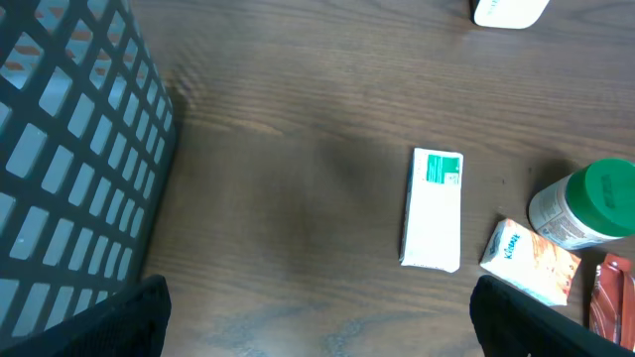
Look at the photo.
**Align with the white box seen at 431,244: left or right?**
right

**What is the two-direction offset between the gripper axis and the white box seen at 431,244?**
10.5 centimetres to the right; 11.7 centimetres down

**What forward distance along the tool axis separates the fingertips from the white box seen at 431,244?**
approximately 17.5 centimetres

